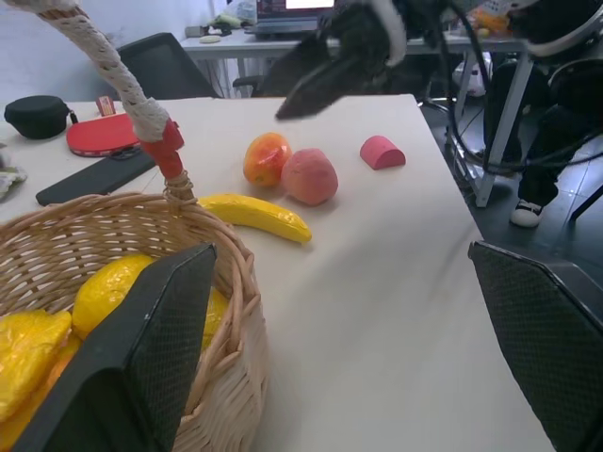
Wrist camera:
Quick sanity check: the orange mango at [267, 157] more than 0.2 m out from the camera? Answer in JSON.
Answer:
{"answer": true}
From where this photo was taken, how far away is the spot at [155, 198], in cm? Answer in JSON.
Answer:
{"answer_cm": 26.8}
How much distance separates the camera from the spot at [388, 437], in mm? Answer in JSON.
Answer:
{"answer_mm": 237}
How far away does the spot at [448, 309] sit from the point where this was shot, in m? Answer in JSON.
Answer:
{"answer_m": 0.319}
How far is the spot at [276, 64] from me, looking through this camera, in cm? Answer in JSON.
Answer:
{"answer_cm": 31.1}
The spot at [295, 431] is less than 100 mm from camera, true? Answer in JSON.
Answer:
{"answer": false}
